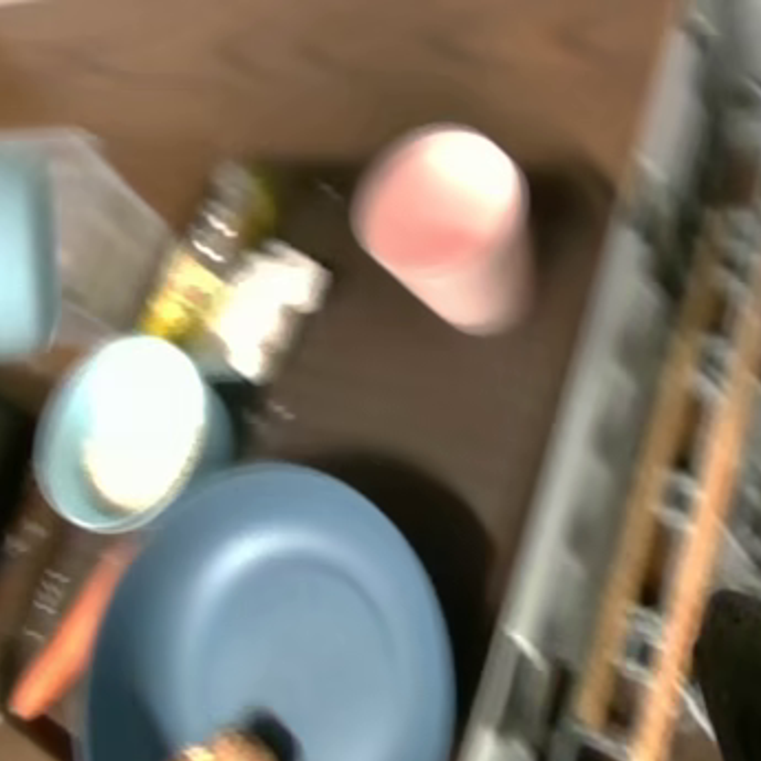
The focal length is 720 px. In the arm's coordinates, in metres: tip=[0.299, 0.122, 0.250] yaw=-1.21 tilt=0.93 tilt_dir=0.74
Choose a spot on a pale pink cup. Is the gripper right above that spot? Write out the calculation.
Pale pink cup: at (440, 199)
Going straight down, the gripper lands at: (597, 689)
Gap right in the picture ~ -0.042 m
Gap up in the picture ~ 0.229 m
Picture right, in the arm's axes = (cos(yaw), sin(yaw)) = (cos(-1.21), sin(-1.21)) = (0.353, -0.936)
Picture up, in the arm's axes = (-sin(yaw), cos(yaw)) = (0.936, 0.353)
Move = gap right * picture right + gap up * picture up = -0.042 * (0.353, -0.936) + 0.229 * (0.936, 0.353) = (0.200, 0.120) m
Goal = tip + move = (0.299, 0.122) + (0.200, 0.120) = (0.499, 0.242) m
Distance to move = sqrt(0.200**2 + 0.120**2) = 0.233 m
Lined up (within 0.02 m)? 0.233 >= 0.02, so no
